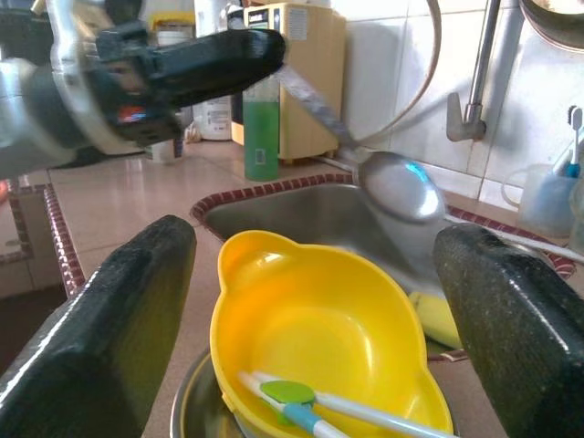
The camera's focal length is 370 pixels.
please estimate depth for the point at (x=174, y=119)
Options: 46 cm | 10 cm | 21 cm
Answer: 21 cm
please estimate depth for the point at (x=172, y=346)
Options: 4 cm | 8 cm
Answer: 8 cm
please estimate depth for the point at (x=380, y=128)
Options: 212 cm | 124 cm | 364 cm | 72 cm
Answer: 72 cm
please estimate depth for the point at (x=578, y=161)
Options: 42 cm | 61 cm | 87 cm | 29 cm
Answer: 42 cm
